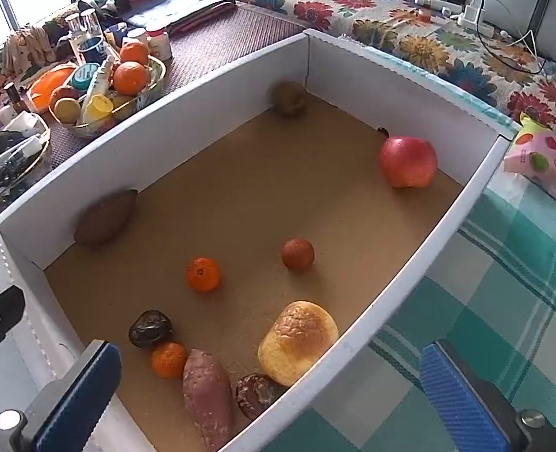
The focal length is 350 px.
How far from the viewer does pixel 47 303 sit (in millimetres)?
287

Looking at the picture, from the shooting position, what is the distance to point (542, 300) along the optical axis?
1.040ft

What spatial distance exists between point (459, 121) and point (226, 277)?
31.0cm

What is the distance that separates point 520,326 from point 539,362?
1.84 inches

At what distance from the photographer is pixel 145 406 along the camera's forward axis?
267mm

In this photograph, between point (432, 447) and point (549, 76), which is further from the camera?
point (549, 76)

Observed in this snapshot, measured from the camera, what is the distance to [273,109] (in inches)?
19.24

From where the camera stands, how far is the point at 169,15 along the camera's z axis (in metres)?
0.859

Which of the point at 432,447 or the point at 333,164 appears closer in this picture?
the point at 432,447

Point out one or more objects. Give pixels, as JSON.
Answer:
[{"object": "white-walled cardboard box", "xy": [413, 248]}]

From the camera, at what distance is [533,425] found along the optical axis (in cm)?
5.9

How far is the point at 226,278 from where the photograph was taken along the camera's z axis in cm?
34.1

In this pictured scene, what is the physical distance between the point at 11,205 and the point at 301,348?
303mm

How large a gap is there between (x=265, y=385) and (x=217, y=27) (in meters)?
0.902

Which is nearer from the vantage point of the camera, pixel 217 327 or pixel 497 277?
pixel 217 327

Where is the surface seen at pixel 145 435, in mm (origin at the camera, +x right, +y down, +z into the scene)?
(-115, 180, 252)

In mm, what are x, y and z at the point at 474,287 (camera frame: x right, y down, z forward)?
(209, 63, 331)

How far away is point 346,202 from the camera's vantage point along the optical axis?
0.392 m
